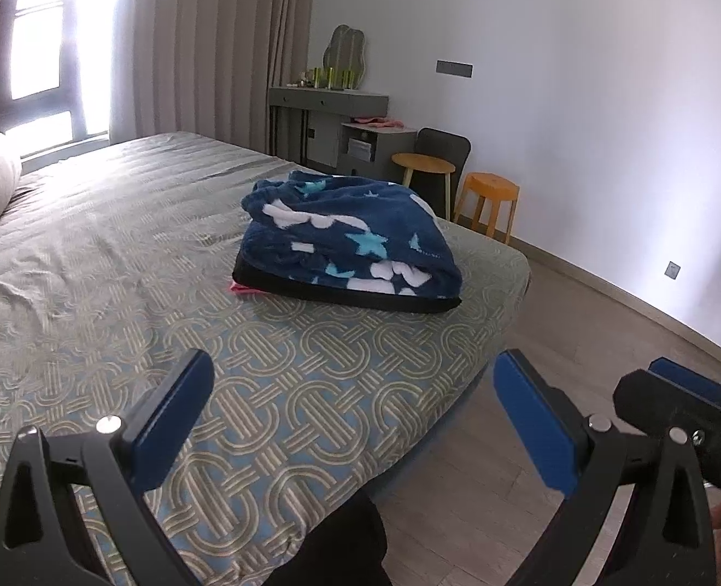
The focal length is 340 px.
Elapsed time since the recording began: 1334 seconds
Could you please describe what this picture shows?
It shows a bedroom where a folded dark blue blanket with star shapes rests on a large patterned bed, with a dressing table, stools and a curtained window in the background and gripper jaws in the foreground.
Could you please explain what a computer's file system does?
A file system organises how data is stored, named and retrieved on a storage device.
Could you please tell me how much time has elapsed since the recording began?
1334 seconds
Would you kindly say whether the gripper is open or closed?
The gripper is open, with its two jaws spread well apart.
Could you estimate how far the bed seen at (x=94, y=269) is from the camera? I need it in m. Answer in JSON.
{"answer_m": 0.44}
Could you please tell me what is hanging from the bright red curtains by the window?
The curtains by the window are actually a greyish colour, not bright red, and nothing appears to be hanging from them.
